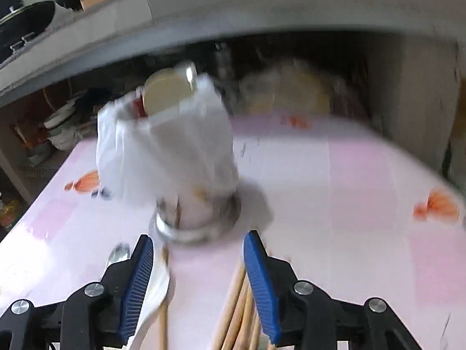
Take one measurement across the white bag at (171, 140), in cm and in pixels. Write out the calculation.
Actual span ≈ 13.0 cm
Edges: (97, 151), (232, 132)
Span in the image = √((232 − 97)² + (151 − 132)²) = 136 px
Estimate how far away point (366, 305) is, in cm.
6.5
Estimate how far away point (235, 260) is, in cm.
27.1
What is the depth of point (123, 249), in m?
0.32
